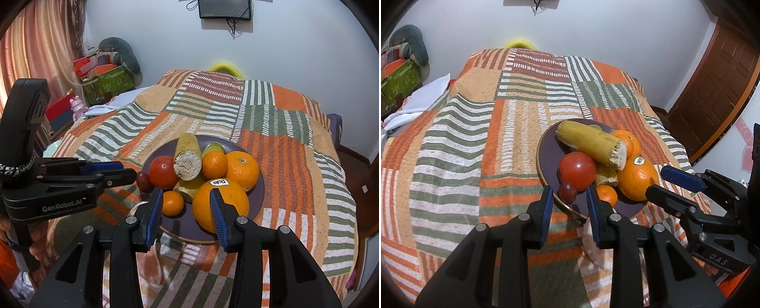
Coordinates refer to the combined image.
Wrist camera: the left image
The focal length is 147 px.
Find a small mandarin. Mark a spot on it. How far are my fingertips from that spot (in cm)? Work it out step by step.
Where the fingertips would meet: at (186, 197), depth ≈ 12.9 cm
Small mandarin: at (173, 203), depth ≈ 17.2 cm
Forward = object depth − fingertip depth = 17.2 − 12.9 = 4.3 cm
Right of the fingertips ≈ -1.6 cm
Down from the fingertips ≈ 2.0 cm
Total distance = √(forward² + right² + down²) = √(4.3² + (-1.6)² + 2.0²) = 5.0 cm
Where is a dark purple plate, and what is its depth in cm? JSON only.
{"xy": [184, 227], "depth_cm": 16.9}
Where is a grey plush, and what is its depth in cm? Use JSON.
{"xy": [125, 52], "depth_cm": 109.9}
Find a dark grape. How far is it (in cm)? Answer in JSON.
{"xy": [143, 181], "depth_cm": 19.2}
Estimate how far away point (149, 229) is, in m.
0.069
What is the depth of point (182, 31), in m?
0.909
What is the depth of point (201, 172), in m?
0.195
